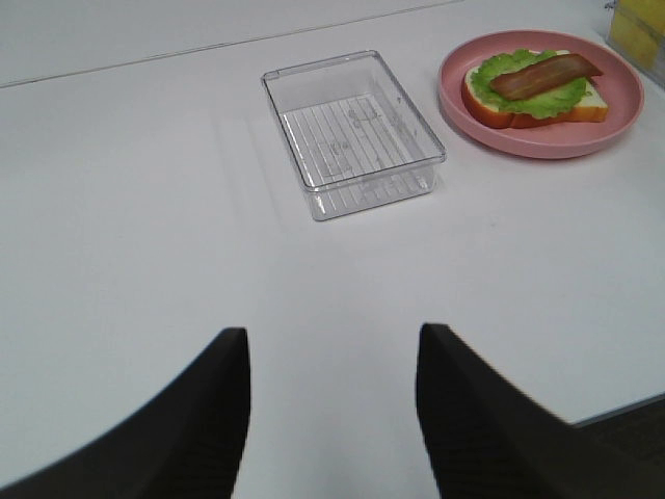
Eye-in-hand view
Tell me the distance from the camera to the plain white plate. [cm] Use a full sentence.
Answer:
I don't see the plain white plate anywhere in the frame.
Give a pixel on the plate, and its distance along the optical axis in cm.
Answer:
(x=540, y=148), 49.7 cm
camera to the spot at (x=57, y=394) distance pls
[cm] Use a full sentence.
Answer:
From where the picture was taken, the spot at (x=57, y=394) is about 37.8 cm away.
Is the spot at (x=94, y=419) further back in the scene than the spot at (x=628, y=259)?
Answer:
No
